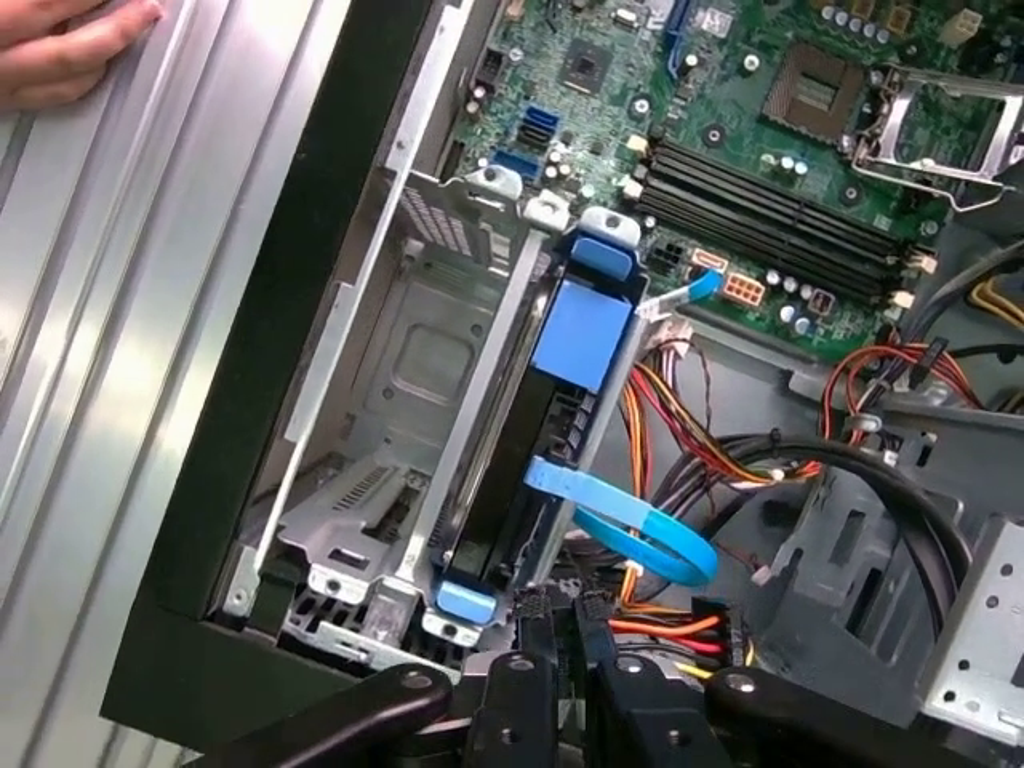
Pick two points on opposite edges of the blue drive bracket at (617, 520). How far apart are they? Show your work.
Real size ≈ 6.2 cm
Endpoints: (527, 472), (714, 572)
Size in pixels = √((714 - 527)² + (572 - 472)²) = 212 px
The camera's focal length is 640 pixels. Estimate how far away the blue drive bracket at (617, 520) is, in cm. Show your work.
Depth = focal length · real size / size in pixels = 640 · 6.2 / 212 = 18.7 cm
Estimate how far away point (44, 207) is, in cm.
32.9
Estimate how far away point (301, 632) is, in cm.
17.3
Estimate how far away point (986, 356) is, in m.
0.335
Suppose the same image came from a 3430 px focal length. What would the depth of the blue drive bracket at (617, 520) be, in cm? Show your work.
Depth = focal length · real size / size in pixels = 3430 · 6.2 / 212 = 100.3 cm
